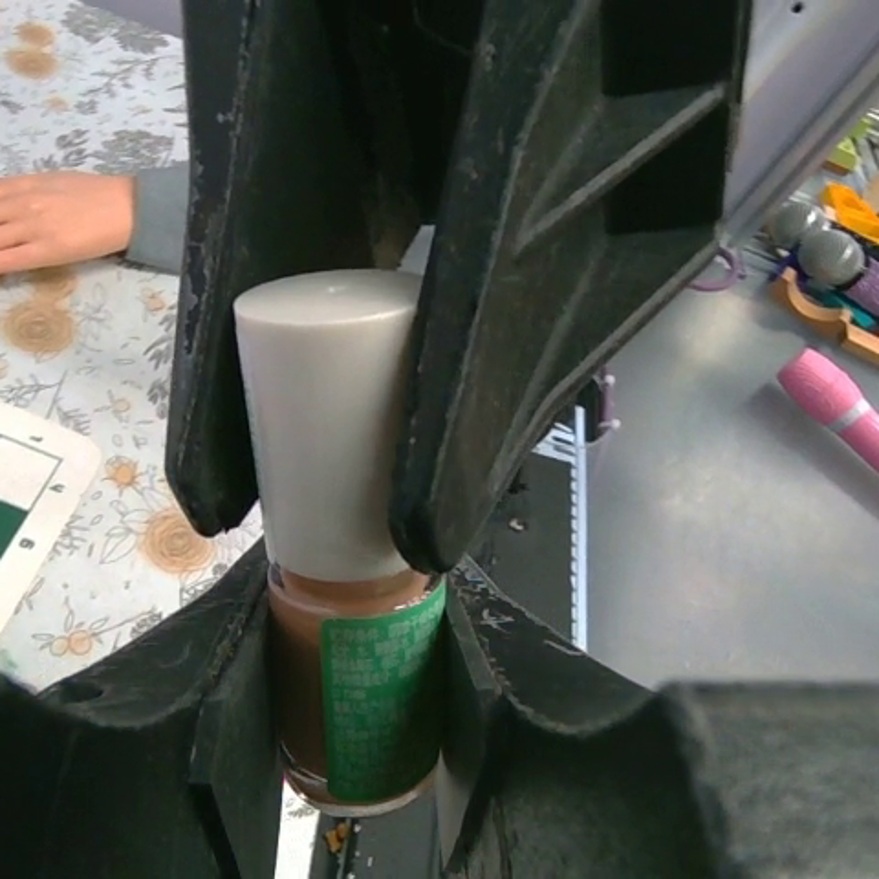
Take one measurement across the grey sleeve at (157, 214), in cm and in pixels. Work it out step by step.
Actual span ≈ 6.8 cm
Endpoints: (152, 267), (163, 167)
Span in the image = sqrt((163 - 152)^2 + (267 - 167)^2) = 101 px
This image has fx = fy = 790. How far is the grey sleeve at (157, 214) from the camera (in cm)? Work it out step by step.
Distance = focal length * actual span / span in the image = 790 * 6.8 / 101 = 53.2 cm
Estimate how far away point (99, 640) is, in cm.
40.6
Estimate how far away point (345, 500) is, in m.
0.09
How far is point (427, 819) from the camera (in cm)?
40.8
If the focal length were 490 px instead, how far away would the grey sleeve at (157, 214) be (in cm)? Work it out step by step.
Distance = focal length * actual span / span in the image = 490 * 6.8 / 101 = 33.0 cm
